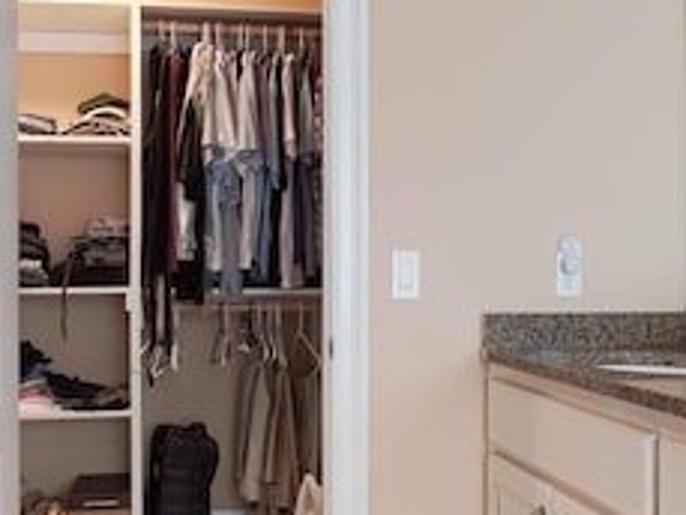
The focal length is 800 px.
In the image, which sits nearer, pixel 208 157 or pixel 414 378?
pixel 414 378

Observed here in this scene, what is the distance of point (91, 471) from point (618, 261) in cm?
224

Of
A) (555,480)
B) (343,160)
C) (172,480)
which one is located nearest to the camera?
(555,480)

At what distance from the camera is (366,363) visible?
1959 mm

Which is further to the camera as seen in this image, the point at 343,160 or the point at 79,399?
the point at 79,399

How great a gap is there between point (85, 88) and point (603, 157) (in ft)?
7.12

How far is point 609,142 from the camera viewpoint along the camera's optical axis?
209 cm

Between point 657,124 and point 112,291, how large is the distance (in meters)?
1.99

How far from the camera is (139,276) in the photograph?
2901 millimetres

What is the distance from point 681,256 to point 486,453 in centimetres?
73

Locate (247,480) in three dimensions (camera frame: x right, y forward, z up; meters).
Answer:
(-0.39, 3.17, -0.89)

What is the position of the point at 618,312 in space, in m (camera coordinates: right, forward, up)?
(0.70, 2.07, -0.14)

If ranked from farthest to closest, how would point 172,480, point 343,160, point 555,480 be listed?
point 172,480, point 343,160, point 555,480

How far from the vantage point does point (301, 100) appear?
303 centimetres

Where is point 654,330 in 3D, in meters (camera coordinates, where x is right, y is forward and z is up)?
(0.79, 2.08, -0.19)

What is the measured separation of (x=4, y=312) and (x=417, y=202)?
0.98m

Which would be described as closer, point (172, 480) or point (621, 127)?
point (621, 127)

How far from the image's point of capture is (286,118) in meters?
2.99

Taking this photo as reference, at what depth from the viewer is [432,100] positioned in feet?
6.56

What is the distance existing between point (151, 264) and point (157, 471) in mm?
777

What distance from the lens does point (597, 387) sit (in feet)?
4.71

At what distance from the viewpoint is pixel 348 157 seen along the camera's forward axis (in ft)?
6.37

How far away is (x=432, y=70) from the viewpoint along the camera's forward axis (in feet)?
6.56
